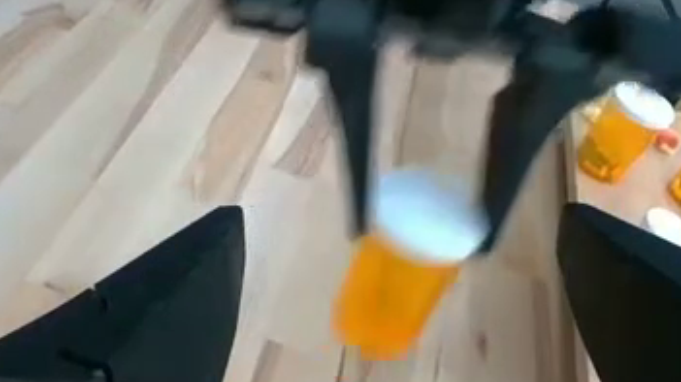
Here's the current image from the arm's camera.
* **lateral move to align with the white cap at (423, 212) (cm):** 1.4 right
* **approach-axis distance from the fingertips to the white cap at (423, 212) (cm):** 11.0
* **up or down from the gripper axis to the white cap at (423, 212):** down
